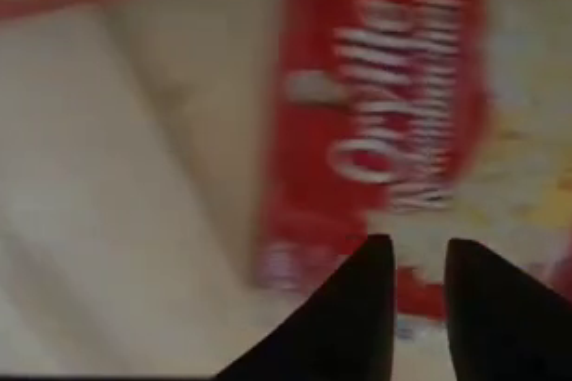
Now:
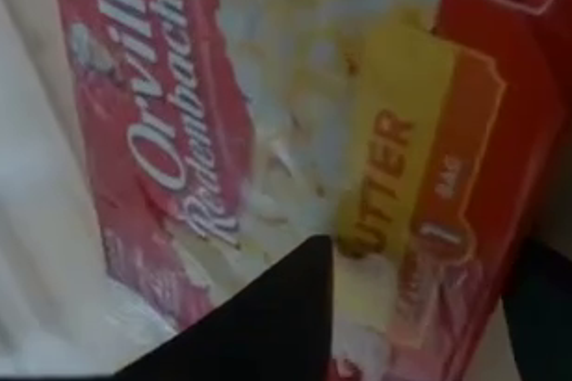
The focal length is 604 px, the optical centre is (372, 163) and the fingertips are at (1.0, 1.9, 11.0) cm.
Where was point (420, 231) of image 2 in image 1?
out of view
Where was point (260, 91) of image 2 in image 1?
[514, 87]
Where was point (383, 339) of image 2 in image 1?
[569, 232]
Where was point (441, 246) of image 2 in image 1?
out of view
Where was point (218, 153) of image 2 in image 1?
[453, 141]
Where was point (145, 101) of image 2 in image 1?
[379, 117]
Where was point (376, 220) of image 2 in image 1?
out of view
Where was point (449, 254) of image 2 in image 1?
out of view
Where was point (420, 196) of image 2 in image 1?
out of view
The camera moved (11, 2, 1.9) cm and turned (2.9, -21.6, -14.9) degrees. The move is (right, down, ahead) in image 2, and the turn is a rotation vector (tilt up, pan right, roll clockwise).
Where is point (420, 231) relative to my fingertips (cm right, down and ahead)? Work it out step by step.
In image 1: out of view, so can't triangulate
Depth by eye ≈ 9.8 cm
Right of the camera = (x - centre x) * depth / focal length = (420 - 372) * 9.8 / 604 = 0.8 cm
Down from the camera = (y - centre y) * depth / focal length = (231 - 163) * 9.8 / 604 = 1.1 cm
From the fingertips = (right, down, depth) - fingertips = (0.8, 1.1, 9.8) - (1.0, 1.9, 11.0) = (-0.2, -0.8, -1.2) cm
Between the fingers? maybe
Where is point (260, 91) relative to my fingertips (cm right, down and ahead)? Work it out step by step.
In image 1: (514, 87)
Lens distortion: small
With the camera's turn undone = (514, 87) rotated by (-2.9, 21.6, 14.9) degrees = (803, 186)
Parallax in x = 803 - 260 = 543 px
Pixels from centre = 803 - 372 = 431 px
Depth = (focal length * move right - pixels from centre * move ahead) / parallax = (604 * 11 - 431 * 1.9) / 543 = (6644 - 818.9) / 543 = 5825.1 / 543 = 10.7 cm
Right of the camera = (x - centre x) * depth / focal length = (260 - 372) * 10.7 / 604 = -2.0 cm
Down from the camera = (y - centre y) * depth / focal length = (91 - 163) * 10.7 / 604 = -1.3 cm
From the fingertips = (right, down, depth) - fingertips = (-2.0, -1.3, 10.7) - (1.0, 1.9, 11.0) = (-3.0, -3.2, -0.3) cm
Between the fingers? no
